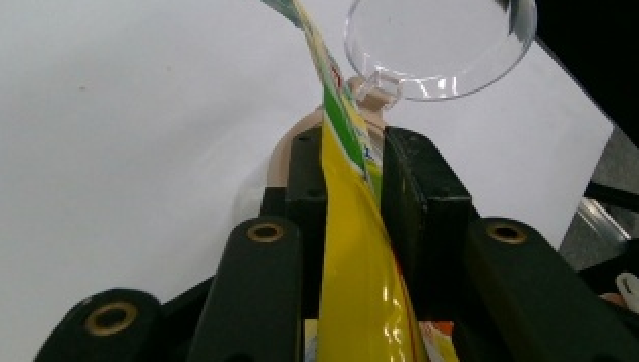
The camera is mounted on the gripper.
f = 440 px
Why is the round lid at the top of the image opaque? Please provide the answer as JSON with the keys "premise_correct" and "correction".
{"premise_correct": false, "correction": "The round lid at the top of the image is not opaque; it is transparent."}

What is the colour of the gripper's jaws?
The gripper's jaws are black.

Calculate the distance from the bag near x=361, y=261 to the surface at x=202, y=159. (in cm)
The bag near x=361, y=261 and the surface at x=202, y=159 sit about 21.6 cm from each other.

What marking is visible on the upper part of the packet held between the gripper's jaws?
A green band is visible on the upper part of the packet.

